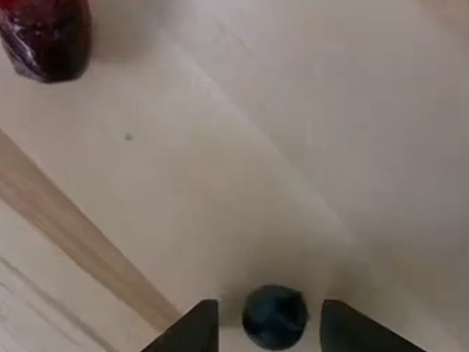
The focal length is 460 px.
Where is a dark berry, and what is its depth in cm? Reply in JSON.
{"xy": [276, 313], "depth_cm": 10.6}
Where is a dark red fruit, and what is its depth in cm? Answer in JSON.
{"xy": [43, 16], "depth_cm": 8.8}
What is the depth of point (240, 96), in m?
0.106
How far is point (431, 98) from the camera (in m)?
0.107
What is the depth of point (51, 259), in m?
0.111
